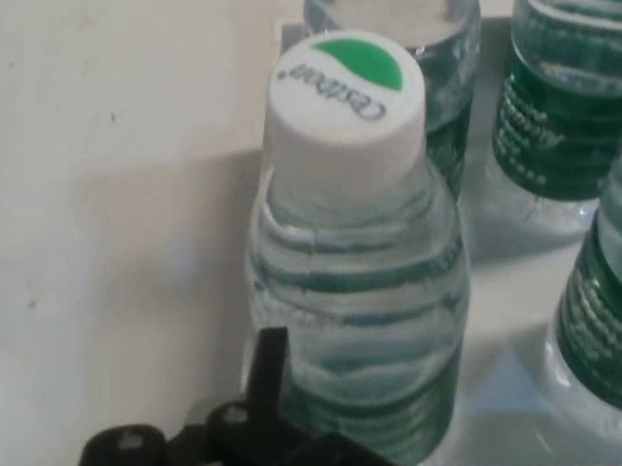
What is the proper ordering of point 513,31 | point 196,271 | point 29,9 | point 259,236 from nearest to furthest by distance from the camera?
point 259,236 → point 513,31 → point 196,271 → point 29,9

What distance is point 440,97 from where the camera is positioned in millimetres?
266

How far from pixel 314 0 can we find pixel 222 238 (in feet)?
0.504

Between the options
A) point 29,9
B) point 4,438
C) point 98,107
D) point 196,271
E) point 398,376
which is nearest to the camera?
point 398,376

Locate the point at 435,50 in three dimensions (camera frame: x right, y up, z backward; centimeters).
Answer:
(3.9, 5.7, -24.9)

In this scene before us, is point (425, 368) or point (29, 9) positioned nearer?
point (425, 368)

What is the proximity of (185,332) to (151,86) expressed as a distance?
0.158 metres

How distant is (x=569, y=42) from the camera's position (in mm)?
265

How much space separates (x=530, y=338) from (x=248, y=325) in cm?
11.9

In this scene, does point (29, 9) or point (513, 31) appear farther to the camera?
point (29, 9)

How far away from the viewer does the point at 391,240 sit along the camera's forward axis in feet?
0.597

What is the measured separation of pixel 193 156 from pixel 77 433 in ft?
0.490

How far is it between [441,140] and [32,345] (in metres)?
0.196

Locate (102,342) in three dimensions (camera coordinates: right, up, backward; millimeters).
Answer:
(-89, -47, -347)

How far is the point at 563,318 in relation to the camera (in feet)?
0.918

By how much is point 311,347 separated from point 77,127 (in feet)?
0.873

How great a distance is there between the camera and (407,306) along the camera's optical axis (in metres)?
0.199

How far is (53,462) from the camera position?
0.317 metres

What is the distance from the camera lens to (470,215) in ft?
1.207

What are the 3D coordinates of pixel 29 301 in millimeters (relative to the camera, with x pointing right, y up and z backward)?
(-126, -31, -362)

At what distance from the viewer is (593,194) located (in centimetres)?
32.0

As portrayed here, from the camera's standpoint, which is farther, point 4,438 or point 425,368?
point 4,438

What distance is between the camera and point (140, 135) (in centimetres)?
41.8
